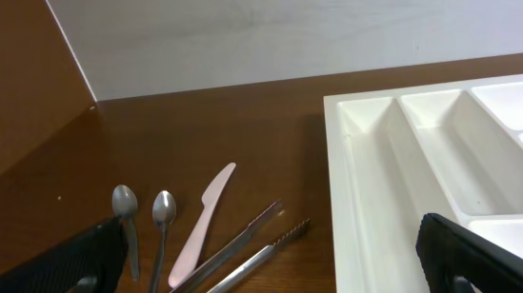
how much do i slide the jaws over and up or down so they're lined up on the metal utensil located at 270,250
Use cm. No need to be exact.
Move 0 cm to the left and 16 cm down to align with the metal utensil located at 270,250.
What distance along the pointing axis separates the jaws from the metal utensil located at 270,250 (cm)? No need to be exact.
About 13 cm, forward only.
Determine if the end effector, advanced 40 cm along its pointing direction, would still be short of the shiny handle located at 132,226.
no
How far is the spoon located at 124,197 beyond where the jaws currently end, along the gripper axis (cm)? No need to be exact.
22 cm.
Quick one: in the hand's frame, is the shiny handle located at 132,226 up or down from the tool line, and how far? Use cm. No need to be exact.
The up/down offset of the shiny handle located at 132,226 from the tool axis, in the gripper's own frame, is 18 cm down.
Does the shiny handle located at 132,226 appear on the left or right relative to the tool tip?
Left, no doubt.
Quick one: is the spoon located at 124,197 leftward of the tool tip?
yes
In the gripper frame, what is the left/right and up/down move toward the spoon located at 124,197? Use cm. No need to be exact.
Aligning the claw with the spoon located at 124,197 in the tool frame takes 18 cm to the left and 17 cm down.
